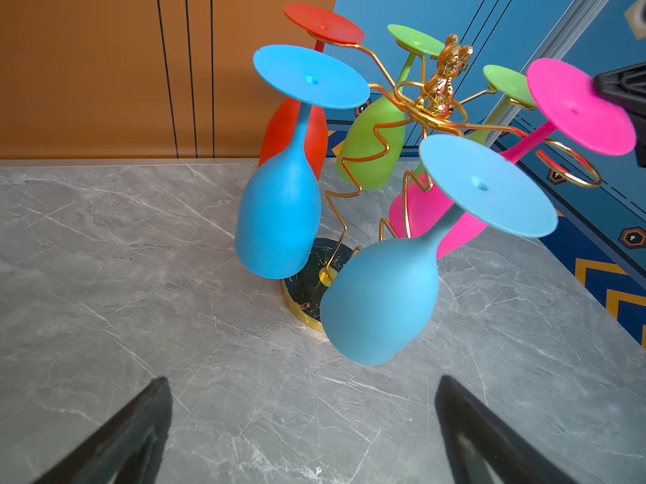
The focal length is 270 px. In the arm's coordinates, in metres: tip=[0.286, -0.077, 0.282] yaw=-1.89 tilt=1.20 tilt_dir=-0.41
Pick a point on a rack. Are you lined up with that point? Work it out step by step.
Rack: pixel (440, 90)
Where the gripper would land if it went straight down: (244, 463)
Gap right in the image ≈ 0.106 m
Gap up in the image ≈ 0.203 m
Image right, in the arm's axes = (cos(yaw), sin(yaw)) = (cos(-1.89), sin(-1.89)) = (-0.314, -0.949)
Image up, in the arm's axes = (-sin(yaw), cos(yaw)) = (0.949, -0.314)
Move = gap right * image right + gap up * image up = 0.106 * (-0.314, -0.949) + 0.203 * (0.949, -0.314) = (0.159, -0.164) m
Target = tip + move = (0.286, -0.077) + (0.159, -0.164) = (0.445, -0.241) m
Length of the move = sqrt(0.159^2 + (-0.164)^2) = 0.228 m
Lined up (within 0.02 m)? 0.228 >= 0.02, so no
